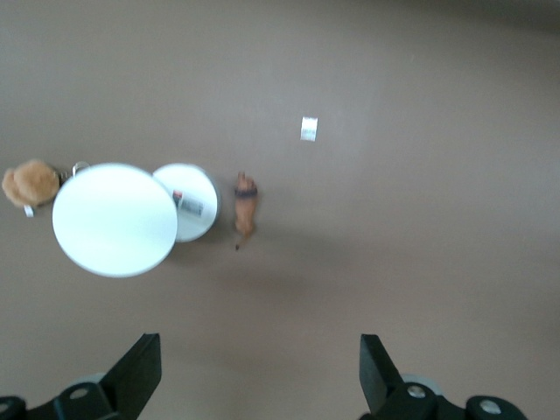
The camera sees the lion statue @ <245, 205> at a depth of 50.6 cm.
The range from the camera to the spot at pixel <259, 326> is 59.2 cm.
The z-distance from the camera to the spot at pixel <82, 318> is 58.5 cm.
